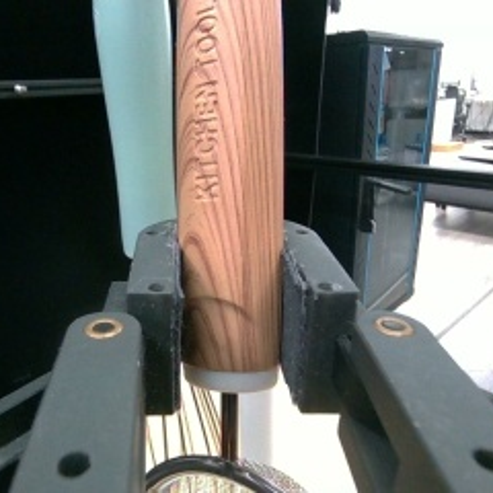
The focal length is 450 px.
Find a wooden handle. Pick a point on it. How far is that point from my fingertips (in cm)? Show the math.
Where the fingertips would meet: at (233, 272), depth ≈ 11.2 cm
Wooden handle: at (229, 185), depth ≈ 9.1 cm
Ahead = object depth − fingertip depth = 9.1 − 11.2 = -2.1 cm
Right of the fingertips ≈ -0.2 cm
Down from the fingertips ≈ -1.9 cm
Total distance = √(ahead² + right² + down²) = √((-2.1)² + (-0.2)² + (-1.9)²) = 2.8 cm
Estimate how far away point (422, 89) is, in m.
1.665
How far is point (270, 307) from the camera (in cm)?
9.3
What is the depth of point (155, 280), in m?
0.081
